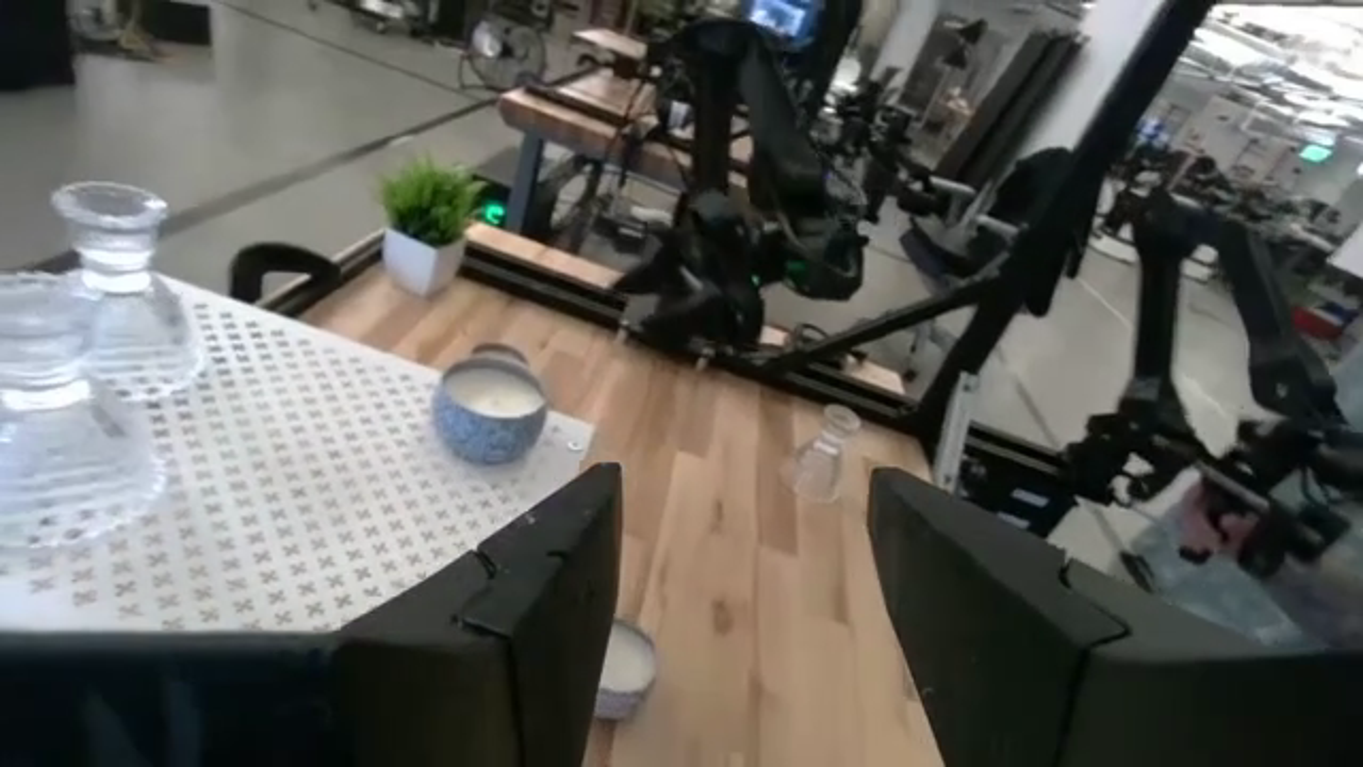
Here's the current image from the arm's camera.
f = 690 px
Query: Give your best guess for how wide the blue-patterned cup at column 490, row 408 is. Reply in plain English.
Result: I'd put it at 6.2 cm.
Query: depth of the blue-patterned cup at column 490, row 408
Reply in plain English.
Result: Estimated at 37.1 cm.
